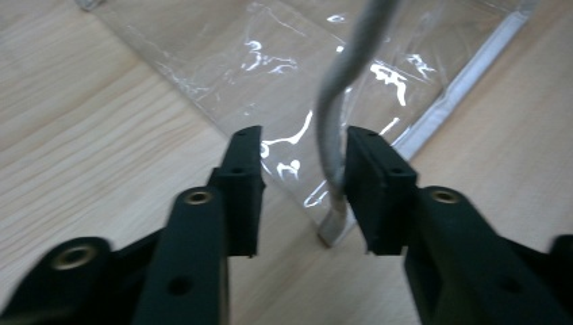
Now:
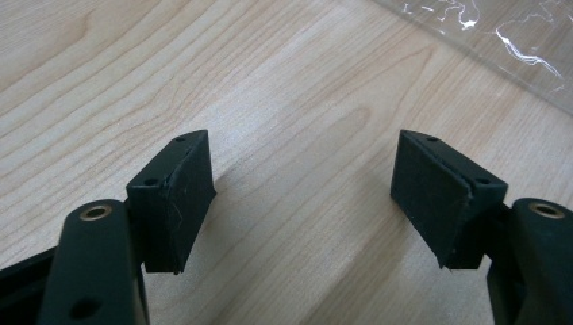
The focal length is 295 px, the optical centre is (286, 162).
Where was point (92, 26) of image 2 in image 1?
[143, 57]
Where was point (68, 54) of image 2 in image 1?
[125, 78]
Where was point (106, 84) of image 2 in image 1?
[151, 100]
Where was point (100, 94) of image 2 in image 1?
[147, 107]
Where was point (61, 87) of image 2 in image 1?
[120, 101]
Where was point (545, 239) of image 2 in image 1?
on the gripper
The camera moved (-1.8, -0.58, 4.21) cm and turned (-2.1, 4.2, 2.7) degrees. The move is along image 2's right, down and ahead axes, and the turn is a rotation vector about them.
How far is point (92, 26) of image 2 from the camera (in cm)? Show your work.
Match in image 1: (143, 57)
Lens distortion: small
Corrected for the turn = (143, 57) rotated by (2.1, -4.2, -2.7) degrees = (108, 48)
Shift in y = 48 − 26 = 22 px
Pixels from centre = 48 − 162 = -114 px
Depth = (focal length × move down − pixels from centre × move ahead) / shift = (295 × (-0.58) − (-114) × 4.21) / 22 = (-171.1 − (-479.94)) / 22 = 308.84 / 22 = 14.0 cm
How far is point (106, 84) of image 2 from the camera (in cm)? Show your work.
Match in image 1: (151, 100)
Lens distortion: small
Corrected for the turn = (151, 100) rotated by (2.1, -4.2, -2.7) degrees = (119, 93)
Shift in x = 119 − 106 = 13 px
Pixels from centre = 119 − 286 = -167 px
Depth = (focal length × move right − pixels from centre × move ahead) / shift = (295 × (-1.8) − (-167) × 4.21) / 13 = (-531 − (-703.07)) / 13 = 172.07 / 13 = 13.2 cm
